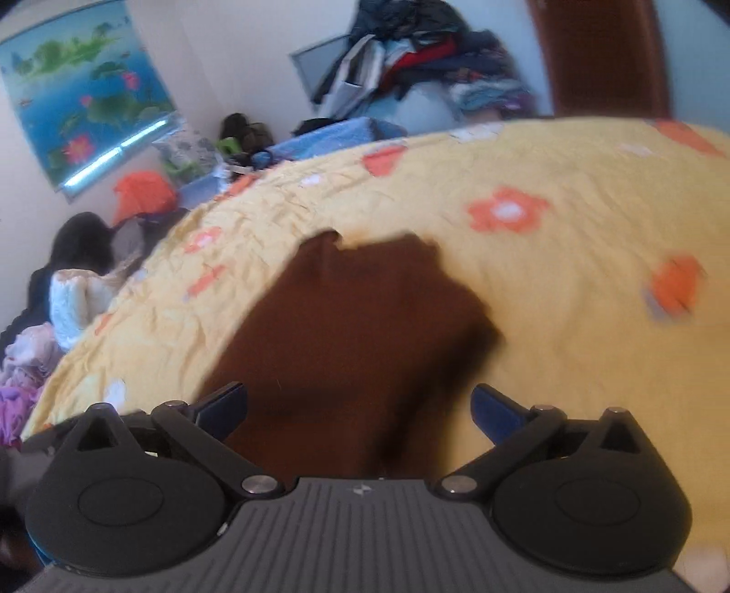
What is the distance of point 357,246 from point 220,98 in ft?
10.053

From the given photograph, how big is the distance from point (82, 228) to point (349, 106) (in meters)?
1.527

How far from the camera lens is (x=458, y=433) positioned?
19.6 centimetres

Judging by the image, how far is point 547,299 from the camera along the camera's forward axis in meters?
0.242

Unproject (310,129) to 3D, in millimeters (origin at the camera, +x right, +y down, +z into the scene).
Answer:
(-310, -1080, 1870)

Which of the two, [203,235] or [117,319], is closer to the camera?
[117,319]

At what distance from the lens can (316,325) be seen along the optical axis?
0.858 feet

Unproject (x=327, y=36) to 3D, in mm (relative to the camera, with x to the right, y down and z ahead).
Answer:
(-245, -1963, 1893)

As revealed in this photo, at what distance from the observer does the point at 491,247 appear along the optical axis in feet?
1.026

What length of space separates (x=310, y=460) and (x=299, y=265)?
0.710 feet

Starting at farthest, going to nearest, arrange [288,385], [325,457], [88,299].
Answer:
[88,299] → [288,385] → [325,457]

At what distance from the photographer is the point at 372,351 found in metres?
0.217

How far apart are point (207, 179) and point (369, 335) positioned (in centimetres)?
132.4

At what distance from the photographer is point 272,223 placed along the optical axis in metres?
0.555

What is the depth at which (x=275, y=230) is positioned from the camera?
527mm

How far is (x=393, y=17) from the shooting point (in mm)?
1378

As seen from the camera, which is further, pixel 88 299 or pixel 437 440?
pixel 88 299
